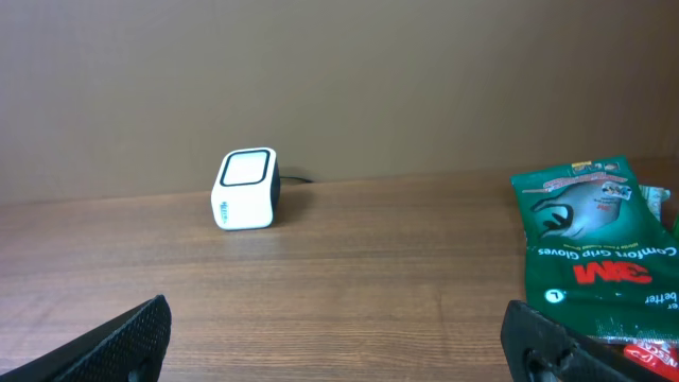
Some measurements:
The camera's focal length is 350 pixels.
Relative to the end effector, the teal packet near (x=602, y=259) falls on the right.
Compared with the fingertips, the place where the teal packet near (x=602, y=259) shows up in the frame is higher.
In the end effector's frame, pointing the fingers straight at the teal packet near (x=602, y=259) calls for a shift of 267 mm to the right and 135 mm down.
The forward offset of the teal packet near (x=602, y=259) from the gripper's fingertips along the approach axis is 214 mm.
